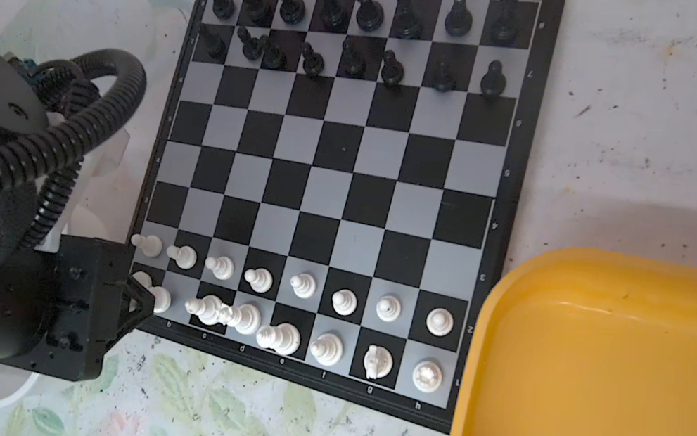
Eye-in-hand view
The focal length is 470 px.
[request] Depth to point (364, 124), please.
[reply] about 13.8 inches
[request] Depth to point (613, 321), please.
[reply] about 11.4 inches
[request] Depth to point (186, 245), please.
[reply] about 14.1 inches
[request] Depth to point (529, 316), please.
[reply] about 11.8 inches
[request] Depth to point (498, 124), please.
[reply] about 12.9 inches
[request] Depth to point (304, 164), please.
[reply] about 13.9 inches
